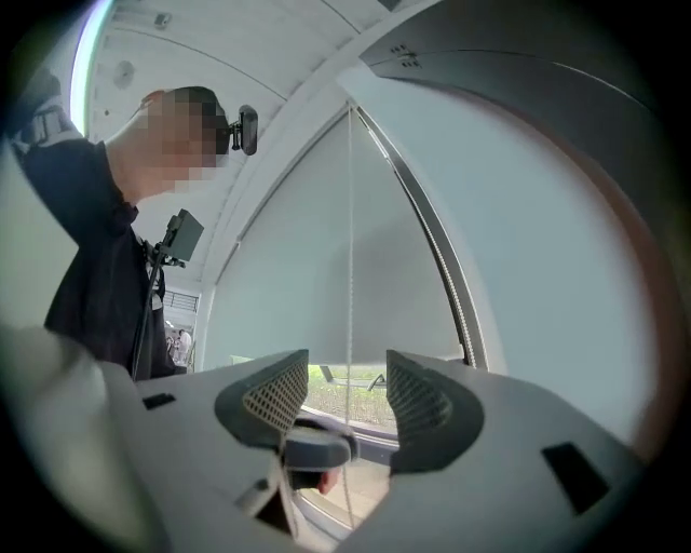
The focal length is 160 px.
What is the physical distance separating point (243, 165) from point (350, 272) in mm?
1658

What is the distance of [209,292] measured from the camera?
281.3cm

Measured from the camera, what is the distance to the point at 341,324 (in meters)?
0.43

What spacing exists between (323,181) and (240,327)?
3.736ft

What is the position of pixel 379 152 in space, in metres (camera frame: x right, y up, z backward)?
(0.119, 0.423, -0.486)

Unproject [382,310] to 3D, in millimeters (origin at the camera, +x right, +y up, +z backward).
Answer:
(85, -83, -363)

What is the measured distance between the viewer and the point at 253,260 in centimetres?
115.2

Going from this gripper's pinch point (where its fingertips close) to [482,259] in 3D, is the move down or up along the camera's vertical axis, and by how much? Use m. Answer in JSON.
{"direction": "up", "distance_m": 0.079}

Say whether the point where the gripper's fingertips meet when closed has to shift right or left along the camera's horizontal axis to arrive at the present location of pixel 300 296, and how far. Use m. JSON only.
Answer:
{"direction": "left", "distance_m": 0.162}

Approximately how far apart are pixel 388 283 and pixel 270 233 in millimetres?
916

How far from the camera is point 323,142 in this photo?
2.777 ft

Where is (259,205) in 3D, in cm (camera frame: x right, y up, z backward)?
(-78.4, 62.6, -133.0)

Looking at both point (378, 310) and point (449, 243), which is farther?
point (378, 310)

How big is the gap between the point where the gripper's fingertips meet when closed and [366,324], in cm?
29.0

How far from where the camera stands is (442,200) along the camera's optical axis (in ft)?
1.03

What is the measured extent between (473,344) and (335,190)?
2.138ft

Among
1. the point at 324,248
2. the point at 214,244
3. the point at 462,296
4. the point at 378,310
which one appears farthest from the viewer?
the point at 214,244

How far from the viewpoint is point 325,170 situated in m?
0.72

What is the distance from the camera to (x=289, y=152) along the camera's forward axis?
965mm

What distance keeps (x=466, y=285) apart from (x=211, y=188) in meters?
2.28

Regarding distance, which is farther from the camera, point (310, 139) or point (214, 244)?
point (214, 244)

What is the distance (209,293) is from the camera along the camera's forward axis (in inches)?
110.69

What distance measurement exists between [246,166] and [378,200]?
1363mm

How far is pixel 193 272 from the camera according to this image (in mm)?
2860

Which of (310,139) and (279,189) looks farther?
(279,189)

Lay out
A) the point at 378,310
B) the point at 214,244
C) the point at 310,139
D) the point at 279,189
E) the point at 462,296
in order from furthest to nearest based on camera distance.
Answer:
the point at 214,244
the point at 279,189
the point at 310,139
the point at 378,310
the point at 462,296

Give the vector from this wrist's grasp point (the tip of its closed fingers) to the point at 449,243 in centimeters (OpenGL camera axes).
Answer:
(21.6, 11.4, -18.5)
